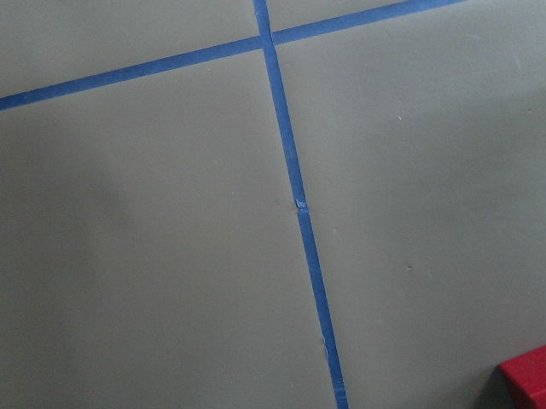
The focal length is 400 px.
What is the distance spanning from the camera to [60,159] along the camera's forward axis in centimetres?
33.1

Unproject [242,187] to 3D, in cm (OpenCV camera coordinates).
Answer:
(-2.5, -1.6, 32.7)

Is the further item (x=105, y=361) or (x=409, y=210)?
(x=105, y=361)

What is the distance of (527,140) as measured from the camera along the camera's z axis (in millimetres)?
312

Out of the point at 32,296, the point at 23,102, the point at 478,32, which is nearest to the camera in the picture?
the point at 478,32

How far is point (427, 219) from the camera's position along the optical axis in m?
0.324

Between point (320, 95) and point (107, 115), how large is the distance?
0.568ft

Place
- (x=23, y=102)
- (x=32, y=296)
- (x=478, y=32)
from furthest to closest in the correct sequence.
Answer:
(x=32, y=296) → (x=23, y=102) → (x=478, y=32)

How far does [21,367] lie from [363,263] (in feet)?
1.046

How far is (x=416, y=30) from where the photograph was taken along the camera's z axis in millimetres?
305

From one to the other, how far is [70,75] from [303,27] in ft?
0.628

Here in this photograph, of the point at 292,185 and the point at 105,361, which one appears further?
the point at 105,361

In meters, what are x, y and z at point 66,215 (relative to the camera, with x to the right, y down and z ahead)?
(-0.176, 0.007, 0.336)

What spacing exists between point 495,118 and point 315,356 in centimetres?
24.4

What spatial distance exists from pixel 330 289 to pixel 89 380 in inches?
9.09

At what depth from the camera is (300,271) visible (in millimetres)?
334

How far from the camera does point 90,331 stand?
34.8cm

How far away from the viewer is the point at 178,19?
0.312 meters

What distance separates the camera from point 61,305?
347mm

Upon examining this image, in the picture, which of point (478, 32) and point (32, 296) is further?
point (32, 296)

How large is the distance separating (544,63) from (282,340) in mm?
305

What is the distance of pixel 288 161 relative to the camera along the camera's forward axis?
0.323 m

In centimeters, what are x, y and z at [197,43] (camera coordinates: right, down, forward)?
(-6.0, -12.9, 31.4)
